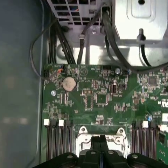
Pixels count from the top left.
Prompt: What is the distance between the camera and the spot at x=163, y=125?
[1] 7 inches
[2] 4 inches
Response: 1

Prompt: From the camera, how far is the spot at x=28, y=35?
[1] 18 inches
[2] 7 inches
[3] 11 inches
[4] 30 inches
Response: 2

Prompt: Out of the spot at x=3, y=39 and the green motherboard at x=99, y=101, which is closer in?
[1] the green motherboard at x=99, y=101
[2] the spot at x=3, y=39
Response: 2

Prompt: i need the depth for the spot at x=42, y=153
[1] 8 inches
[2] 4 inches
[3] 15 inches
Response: 1

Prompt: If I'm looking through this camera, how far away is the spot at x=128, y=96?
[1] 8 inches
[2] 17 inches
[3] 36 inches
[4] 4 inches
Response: 1

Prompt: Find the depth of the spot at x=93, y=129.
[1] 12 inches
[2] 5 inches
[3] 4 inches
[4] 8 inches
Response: 4

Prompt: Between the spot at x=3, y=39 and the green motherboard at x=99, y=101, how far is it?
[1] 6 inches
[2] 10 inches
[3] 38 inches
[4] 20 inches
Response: 1

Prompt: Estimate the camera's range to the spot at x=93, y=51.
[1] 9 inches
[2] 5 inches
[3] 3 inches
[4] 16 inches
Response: 1

